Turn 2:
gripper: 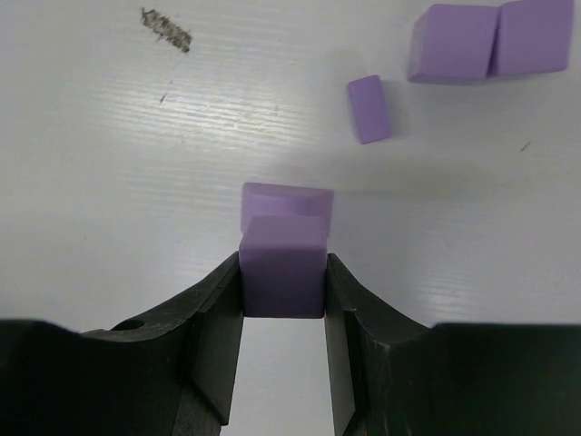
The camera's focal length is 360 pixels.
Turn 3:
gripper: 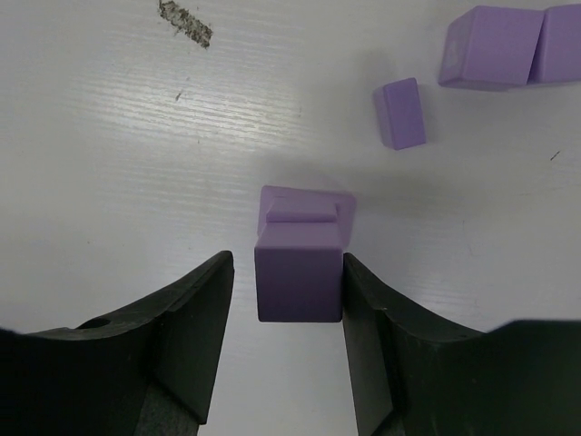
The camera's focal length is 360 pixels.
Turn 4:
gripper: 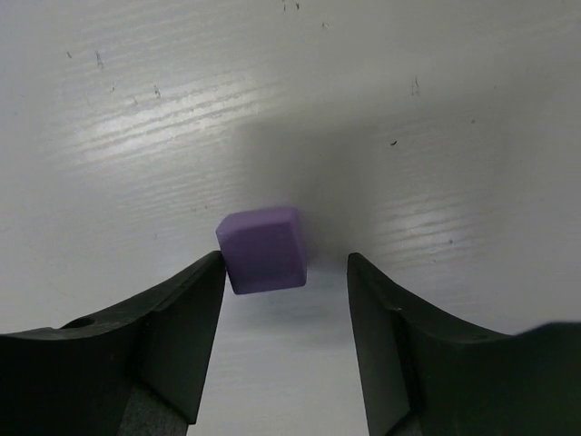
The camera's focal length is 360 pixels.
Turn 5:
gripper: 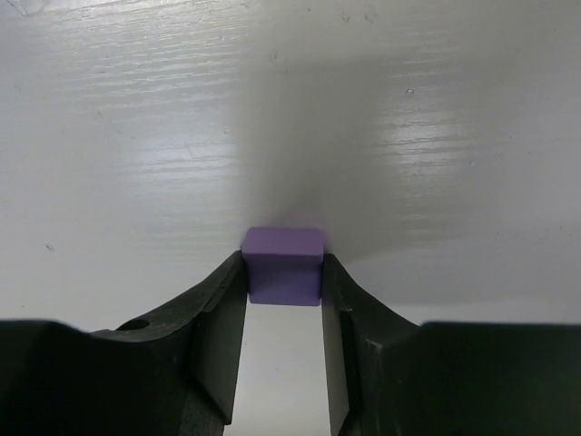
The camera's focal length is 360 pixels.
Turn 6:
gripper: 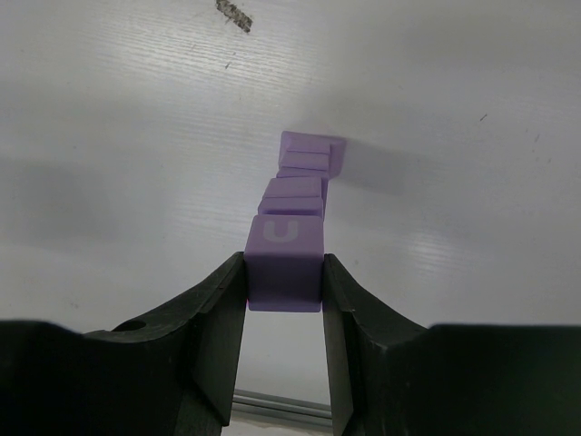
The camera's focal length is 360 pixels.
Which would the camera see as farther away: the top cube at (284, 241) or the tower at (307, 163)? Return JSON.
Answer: {"result": "tower"}
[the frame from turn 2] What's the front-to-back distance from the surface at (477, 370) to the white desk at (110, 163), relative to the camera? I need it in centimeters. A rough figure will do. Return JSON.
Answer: {"result_cm": 18}
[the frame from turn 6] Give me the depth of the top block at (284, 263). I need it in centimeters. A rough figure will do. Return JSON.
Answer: {"result_cm": 13}
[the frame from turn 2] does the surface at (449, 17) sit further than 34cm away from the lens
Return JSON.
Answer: {"result": false}
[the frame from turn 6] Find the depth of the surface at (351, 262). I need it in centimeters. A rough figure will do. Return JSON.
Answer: {"result_cm": 34}
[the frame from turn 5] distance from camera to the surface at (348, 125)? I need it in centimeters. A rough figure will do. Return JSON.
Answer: {"result_cm": 11}
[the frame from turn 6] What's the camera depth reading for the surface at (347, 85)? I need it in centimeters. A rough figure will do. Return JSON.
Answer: {"result_cm": 27}
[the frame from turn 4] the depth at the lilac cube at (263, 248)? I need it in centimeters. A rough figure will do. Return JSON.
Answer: {"result_cm": 13}
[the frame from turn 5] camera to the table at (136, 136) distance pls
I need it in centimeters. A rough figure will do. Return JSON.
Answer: {"result_cm": 12}
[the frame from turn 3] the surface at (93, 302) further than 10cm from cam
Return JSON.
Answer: {"result": true}
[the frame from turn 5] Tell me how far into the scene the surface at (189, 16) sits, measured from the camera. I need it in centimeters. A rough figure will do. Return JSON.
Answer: {"result_cm": 10}
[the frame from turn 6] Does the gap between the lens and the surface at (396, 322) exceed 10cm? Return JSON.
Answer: {"result": false}
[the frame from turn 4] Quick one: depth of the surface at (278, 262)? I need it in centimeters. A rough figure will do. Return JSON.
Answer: {"result_cm": 13}
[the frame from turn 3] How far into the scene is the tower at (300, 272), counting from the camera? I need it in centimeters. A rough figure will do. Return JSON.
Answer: {"result_cm": 12}
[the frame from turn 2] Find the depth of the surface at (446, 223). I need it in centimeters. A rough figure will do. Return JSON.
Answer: {"result_cm": 21}
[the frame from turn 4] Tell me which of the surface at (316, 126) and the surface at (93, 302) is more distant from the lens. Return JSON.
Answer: {"result": "surface at (93, 302)"}
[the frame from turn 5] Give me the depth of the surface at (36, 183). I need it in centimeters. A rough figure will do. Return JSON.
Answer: {"result_cm": 13}
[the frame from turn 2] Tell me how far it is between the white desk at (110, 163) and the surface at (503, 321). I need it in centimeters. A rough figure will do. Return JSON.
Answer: {"result_cm": 26}
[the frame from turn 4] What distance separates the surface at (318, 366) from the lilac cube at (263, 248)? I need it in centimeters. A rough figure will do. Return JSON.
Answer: {"result_cm": 8}
